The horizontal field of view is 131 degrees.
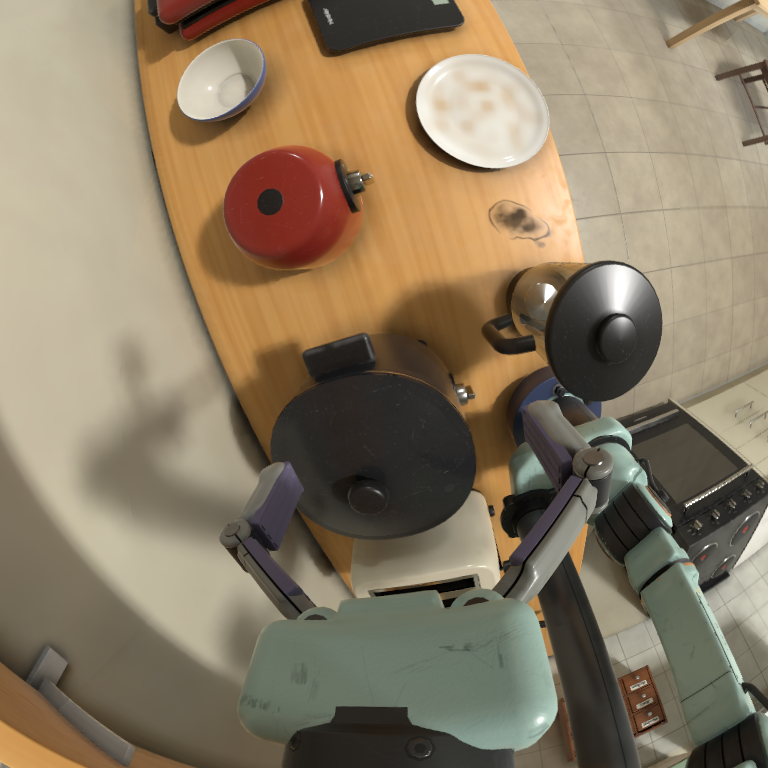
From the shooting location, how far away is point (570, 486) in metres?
0.074

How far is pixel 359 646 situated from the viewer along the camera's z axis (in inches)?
1.75

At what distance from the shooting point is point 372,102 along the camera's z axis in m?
0.371

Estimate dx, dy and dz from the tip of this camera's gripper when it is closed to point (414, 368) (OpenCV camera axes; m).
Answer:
(0.025, -0.043, 0.241)

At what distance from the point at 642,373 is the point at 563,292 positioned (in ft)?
0.455

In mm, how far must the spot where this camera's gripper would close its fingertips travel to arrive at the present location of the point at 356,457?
227

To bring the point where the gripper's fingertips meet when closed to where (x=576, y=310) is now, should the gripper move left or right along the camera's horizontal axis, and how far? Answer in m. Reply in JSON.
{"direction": "right", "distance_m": 0.169}

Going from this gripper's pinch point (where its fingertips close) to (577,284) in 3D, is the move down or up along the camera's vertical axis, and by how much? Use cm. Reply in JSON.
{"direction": "up", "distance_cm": 11.6}

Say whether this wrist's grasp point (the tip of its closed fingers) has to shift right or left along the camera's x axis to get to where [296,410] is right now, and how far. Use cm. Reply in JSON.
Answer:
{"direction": "left", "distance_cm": 10.2}

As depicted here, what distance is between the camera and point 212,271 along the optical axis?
0.484 meters

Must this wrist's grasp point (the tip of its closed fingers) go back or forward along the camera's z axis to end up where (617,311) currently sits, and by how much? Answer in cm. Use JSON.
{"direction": "forward", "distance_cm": 13.7}

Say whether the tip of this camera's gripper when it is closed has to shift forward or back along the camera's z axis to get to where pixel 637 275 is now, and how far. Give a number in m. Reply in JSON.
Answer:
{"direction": "forward", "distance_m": 0.124}

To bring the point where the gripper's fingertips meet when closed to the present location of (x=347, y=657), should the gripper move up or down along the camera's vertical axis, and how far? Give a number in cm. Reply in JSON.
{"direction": "down", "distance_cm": 2.0}

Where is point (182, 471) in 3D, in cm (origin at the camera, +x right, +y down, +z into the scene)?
(-28.3, 12.3, 40.3)

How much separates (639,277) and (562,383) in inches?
5.38

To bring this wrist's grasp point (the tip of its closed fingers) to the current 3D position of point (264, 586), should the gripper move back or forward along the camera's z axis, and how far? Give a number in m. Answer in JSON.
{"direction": "back", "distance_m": 0.052}

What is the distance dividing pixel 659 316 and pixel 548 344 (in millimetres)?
140

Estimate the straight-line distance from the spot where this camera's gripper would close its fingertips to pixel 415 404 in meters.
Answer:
0.211

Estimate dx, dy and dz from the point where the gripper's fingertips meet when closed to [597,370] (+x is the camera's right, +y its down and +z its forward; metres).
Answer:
(0.206, -0.039, 0.163)

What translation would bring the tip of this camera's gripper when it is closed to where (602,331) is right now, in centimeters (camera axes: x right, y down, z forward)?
(19.4, -7.5, 13.6)
